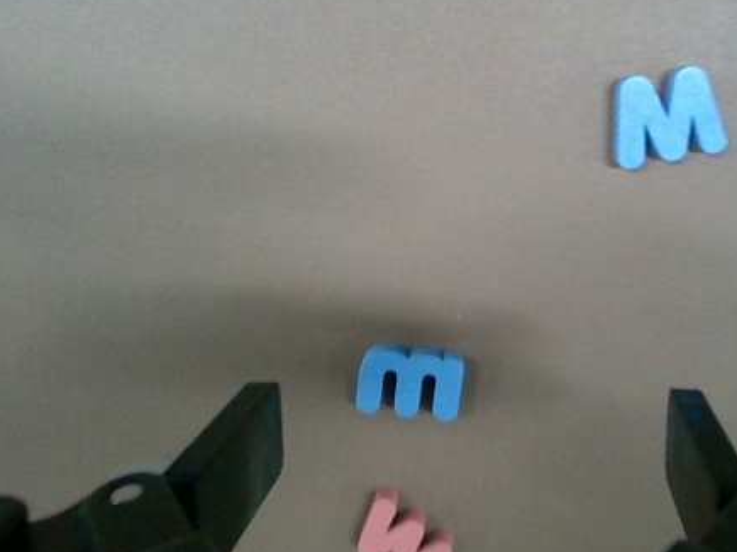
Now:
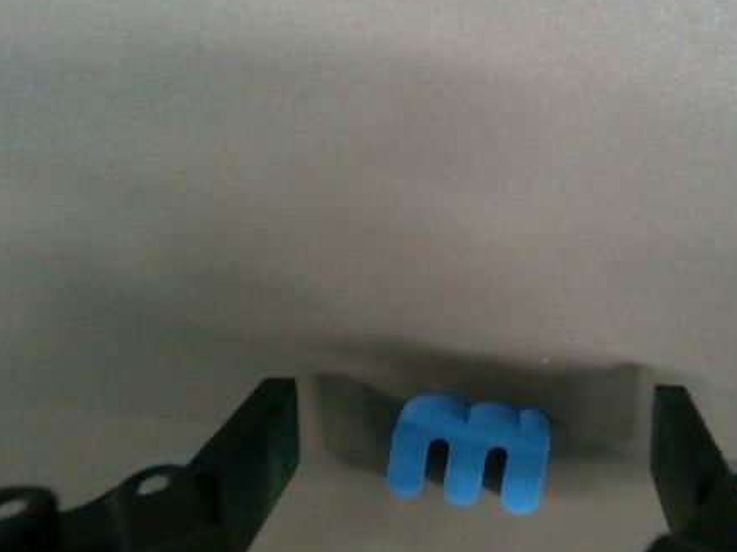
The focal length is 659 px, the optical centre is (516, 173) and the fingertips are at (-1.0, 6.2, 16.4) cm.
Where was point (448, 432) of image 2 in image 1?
[396, 365]
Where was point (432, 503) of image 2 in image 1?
[387, 417]
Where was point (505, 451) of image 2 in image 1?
[434, 377]
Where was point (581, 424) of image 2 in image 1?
[484, 356]
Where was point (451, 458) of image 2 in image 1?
[399, 383]
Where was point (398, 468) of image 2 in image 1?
[364, 393]
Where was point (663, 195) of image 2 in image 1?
[529, 204]
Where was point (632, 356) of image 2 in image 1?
[514, 312]
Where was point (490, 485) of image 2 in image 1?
[425, 402]
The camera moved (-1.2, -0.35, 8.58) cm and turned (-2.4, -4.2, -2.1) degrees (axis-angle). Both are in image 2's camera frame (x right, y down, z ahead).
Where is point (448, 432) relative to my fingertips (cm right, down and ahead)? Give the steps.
Match in image 1: (396, 365)
Lens distortion: small
Corrected for the turn = (396, 365) rotated by (2.4, 4.2, 2.1) degrees = (440, 330)
Disparity in y = 330 - 432 = -102 px
Pixels from centre = 330 - 173 = 157 px
Depth = (focal length · move down - pixels from centre · move ahead) / disparity = (659 · (-0.35) - 157 · 8.58) / (-102) = (-230.65 - 1347.06) / (-102) = -1577.71 / (-102) = 15.5 cm
Right of the camera = (x - centre x) · depth / focal length = (448 - 516) · 15.5 / 659 = -1.6 cm
Down from the camera = (y - centre y) · depth / focal length = (432 - 173) · 15.5 / 659 = 6.1 cm
Offset = (right, down, depth) - fingertips = (-1.6, 6.1, 15.5) - (-1.0, 6.2, 16.4) = (-0.6, -0.1, -0.9) cm
Between the fingers? yes
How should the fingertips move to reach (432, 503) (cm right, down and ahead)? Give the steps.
Match in image 1: (387, 417)
Lens distortion: small
Corrected for the turn = (387, 417) rotated by (2.4, 4.2, 2.1) degrees = (430, 380)
Disparity in y = 380 - 503 = -123 px
Pixels from centre = 380 - 173 = 207 px
Depth = (focal length · move down - pixels from centre · move ahead) / disparity = (659 · (-0.35) - 207 · 8.58) / (-123) = (-230.65 - 1776.06) / (-123) = -2006.71 / (-123) = 16.3 cm
Right of the camera = (x - centre x) · depth / focal length = (432 - 516) · 16.3 / 659 = -2.1 cm
Down from the camera = (y - centre y) · depth / focal length = (503 - 173) · 16.3 / 659 = 8.2 cm
Offset = (right, down, depth) - fingertips = (-2.1, 8.2, 16.3) - (-1.0, 6.2, 16.4) = (-1.1, 2.0, -0.1) cm
Between the fingers? no
